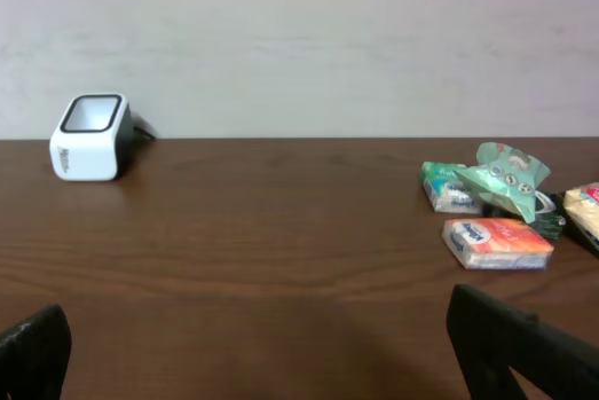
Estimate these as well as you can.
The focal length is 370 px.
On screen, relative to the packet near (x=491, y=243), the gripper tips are lower.
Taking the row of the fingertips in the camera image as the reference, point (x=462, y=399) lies below it.
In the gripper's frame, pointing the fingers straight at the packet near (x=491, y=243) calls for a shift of 218 mm to the right and 108 mm down.
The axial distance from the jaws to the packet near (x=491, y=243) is 212 mm.
